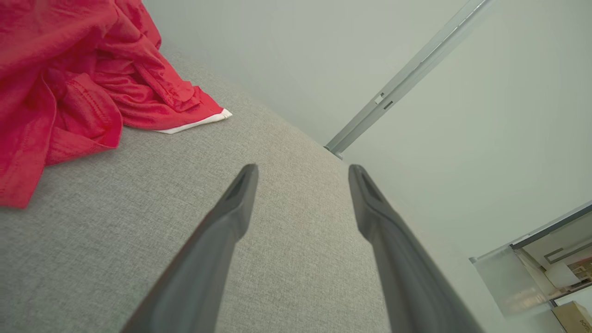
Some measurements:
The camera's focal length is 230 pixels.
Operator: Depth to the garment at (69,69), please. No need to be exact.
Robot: approx. 16 centimeters
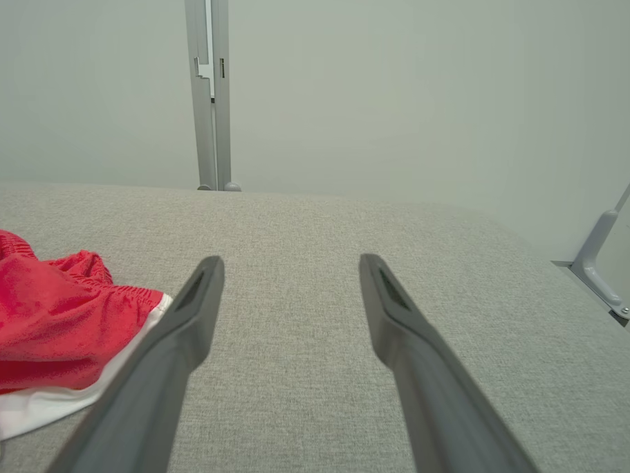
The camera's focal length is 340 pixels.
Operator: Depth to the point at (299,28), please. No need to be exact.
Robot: approx. 64 centimeters
